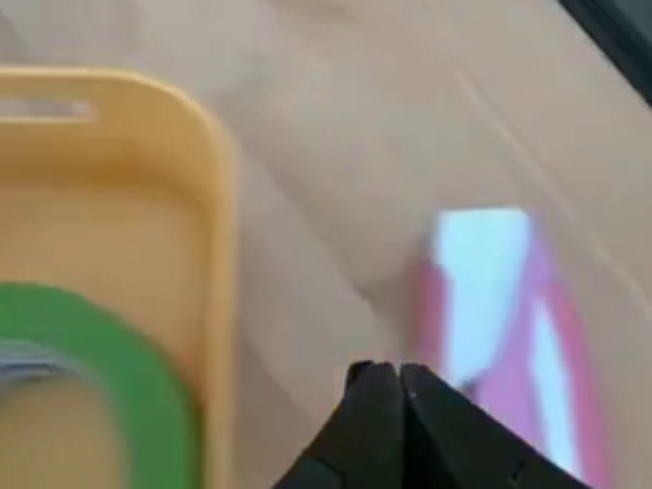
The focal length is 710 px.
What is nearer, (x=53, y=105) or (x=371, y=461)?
(x=371, y=461)

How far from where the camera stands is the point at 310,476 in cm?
6.8

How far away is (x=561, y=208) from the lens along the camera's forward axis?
0.961ft

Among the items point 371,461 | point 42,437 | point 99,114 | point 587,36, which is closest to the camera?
point 371,461

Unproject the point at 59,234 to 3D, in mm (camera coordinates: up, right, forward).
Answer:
(4, -104, 277)

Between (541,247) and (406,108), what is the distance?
8.7cm

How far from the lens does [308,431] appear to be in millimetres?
267

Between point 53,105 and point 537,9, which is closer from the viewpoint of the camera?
point 53,105

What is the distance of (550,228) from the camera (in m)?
0.290

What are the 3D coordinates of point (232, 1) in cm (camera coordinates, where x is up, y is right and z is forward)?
(10.4, -4.0, 30.9)

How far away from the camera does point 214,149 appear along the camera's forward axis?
8.27 inches

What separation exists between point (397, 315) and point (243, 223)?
0.071 m

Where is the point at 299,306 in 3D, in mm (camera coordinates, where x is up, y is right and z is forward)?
(-25, -10, 277)

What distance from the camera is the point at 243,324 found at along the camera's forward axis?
0.900 ft

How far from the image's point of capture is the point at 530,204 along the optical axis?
293 mm

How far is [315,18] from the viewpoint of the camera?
0.309 m

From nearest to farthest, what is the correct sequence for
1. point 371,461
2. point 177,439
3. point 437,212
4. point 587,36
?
1. point 371,461
2. point 177,439
3. point 437,212
4. point 587,36

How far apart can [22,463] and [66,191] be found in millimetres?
104

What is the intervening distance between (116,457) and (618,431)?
0.192 metres

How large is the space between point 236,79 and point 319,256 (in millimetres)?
83

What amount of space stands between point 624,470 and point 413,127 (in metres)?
0.161

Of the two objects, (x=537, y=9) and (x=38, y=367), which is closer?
(x=38, y=367)

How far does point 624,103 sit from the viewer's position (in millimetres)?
308
